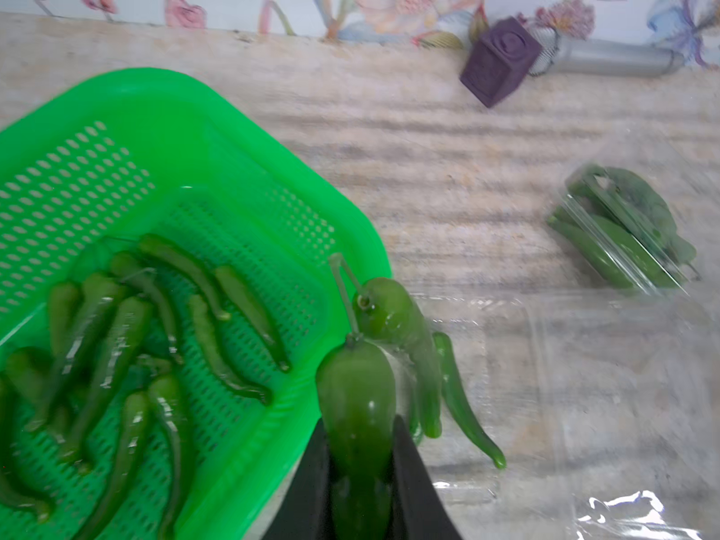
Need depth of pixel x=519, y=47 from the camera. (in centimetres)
32.6cm or so.
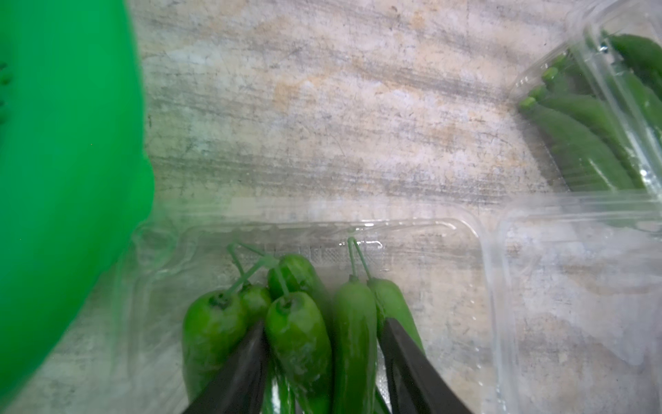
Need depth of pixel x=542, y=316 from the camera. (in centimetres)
16.1cm or so.
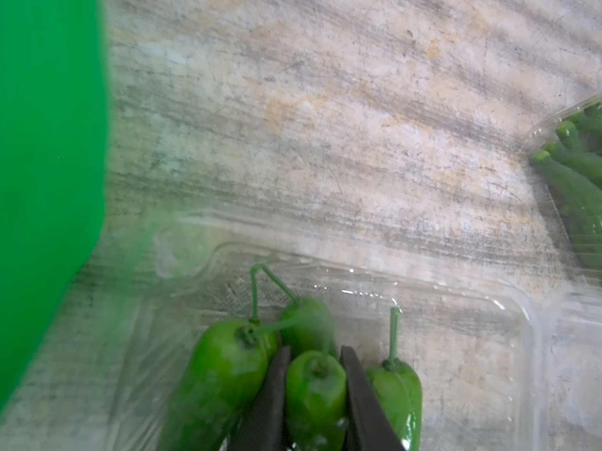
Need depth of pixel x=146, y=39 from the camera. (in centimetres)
11.6cm or so.
